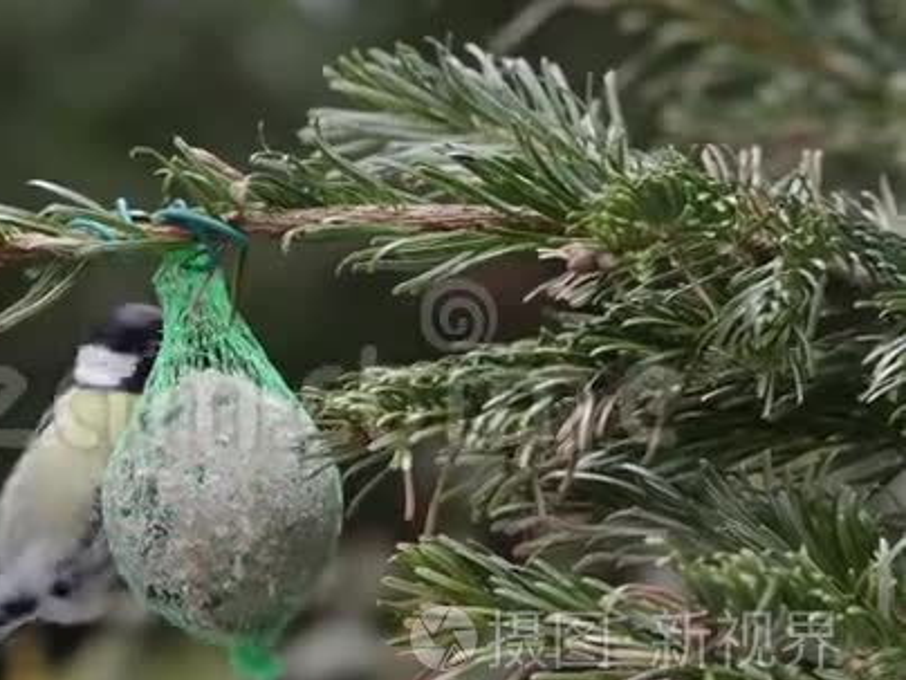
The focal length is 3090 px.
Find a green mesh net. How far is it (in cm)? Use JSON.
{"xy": [220, 483], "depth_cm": 84.4}
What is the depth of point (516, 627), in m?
0.704
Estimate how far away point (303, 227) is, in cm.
76.1
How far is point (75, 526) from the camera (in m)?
0.922
